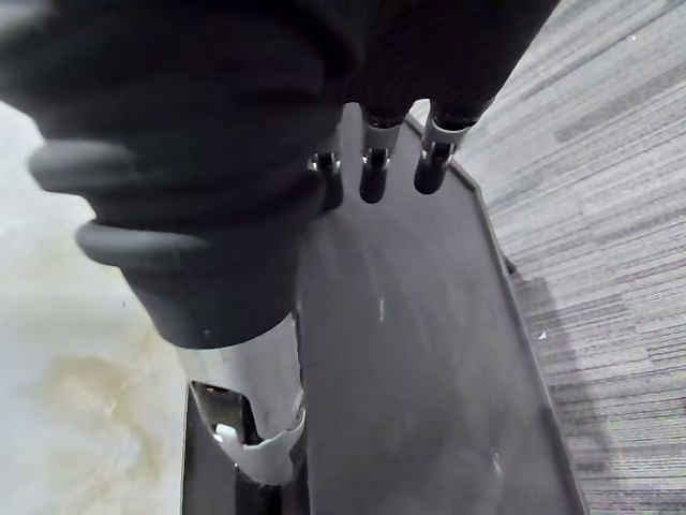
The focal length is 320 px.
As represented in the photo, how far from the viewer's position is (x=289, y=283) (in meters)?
0.061

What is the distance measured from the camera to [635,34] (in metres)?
0.559

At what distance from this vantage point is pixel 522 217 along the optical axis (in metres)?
0.622

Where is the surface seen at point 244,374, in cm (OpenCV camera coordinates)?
(-1.7, 2.0, 6.0)

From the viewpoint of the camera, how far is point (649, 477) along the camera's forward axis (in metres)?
0.423

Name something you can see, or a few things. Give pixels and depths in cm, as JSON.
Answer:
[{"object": "floor", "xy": [600, 214], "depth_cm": 53.5}]

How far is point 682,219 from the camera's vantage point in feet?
1.516

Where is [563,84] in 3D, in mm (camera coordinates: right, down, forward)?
(450, -363, 629)

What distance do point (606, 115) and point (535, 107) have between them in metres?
0.130

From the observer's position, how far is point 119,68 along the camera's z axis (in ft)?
0.120

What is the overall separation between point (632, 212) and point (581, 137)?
171 millimetres

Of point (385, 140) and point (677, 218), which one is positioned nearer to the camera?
point (385, 140)

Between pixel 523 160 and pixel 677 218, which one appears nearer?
pixel 677 218

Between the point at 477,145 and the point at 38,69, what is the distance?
0.820m

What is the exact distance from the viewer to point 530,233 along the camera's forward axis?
0.605 metres

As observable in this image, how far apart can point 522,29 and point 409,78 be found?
0.024 metres

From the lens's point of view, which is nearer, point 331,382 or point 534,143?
point 331,382

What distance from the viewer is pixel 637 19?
56.2 centimetres
